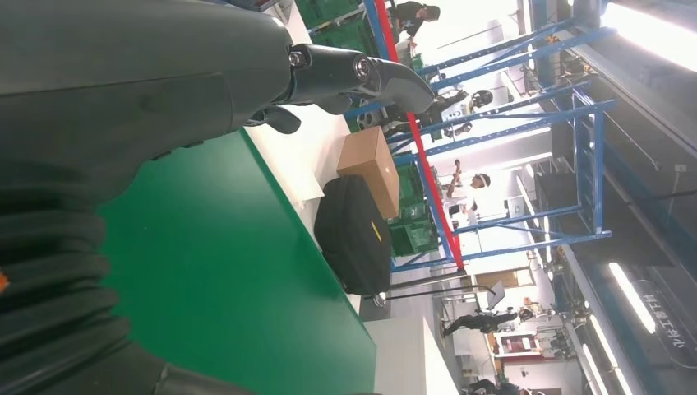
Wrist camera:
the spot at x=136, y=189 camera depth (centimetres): 39.3
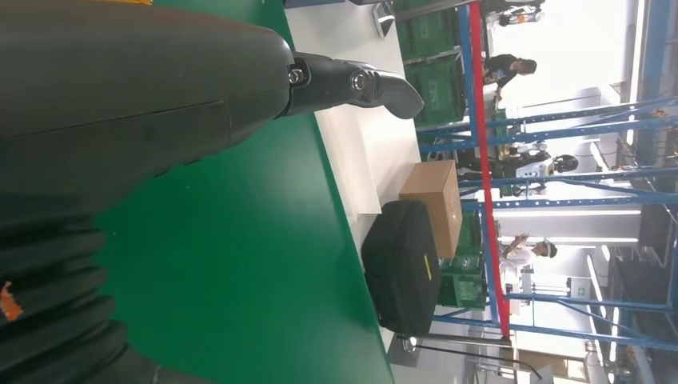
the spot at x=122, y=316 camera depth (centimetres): 29.0
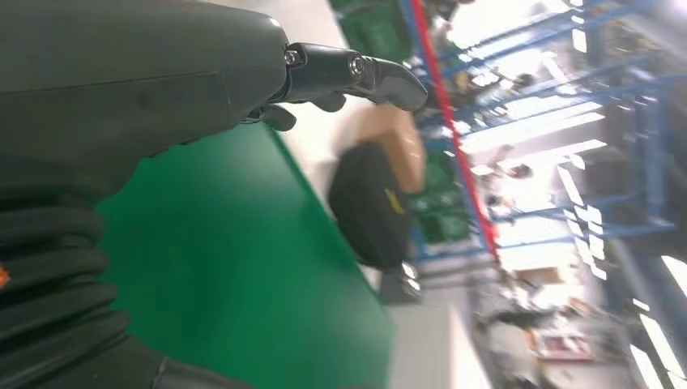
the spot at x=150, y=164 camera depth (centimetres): 39.5
